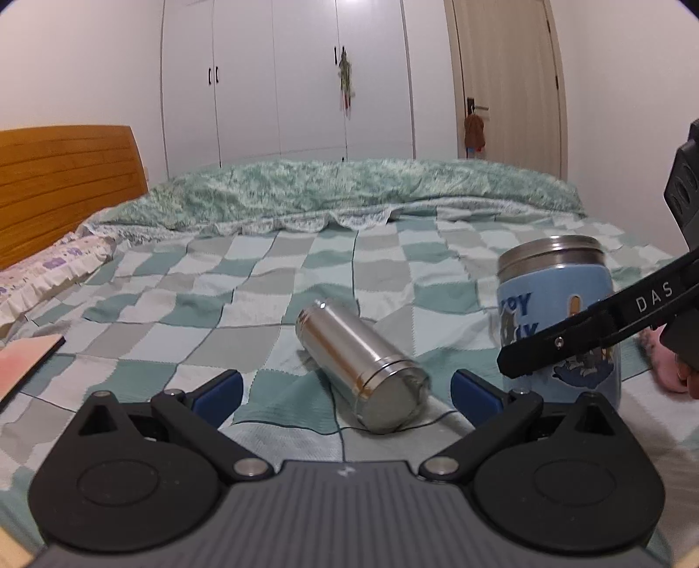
How far off is the matt woven teal-checked cotton bedspread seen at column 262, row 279 from whoever took this picture, in centimetres? Answer in JSON. -> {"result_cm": 57.0}
Let me know whether the glossy bare-steel cylindrical flask exceeds 8 cm in width. Answer in JSON. -> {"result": false}
distance camera the glossy bare-steel cylindrical flask
Use centimetres. Answer in JSON. -> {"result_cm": 24.1}
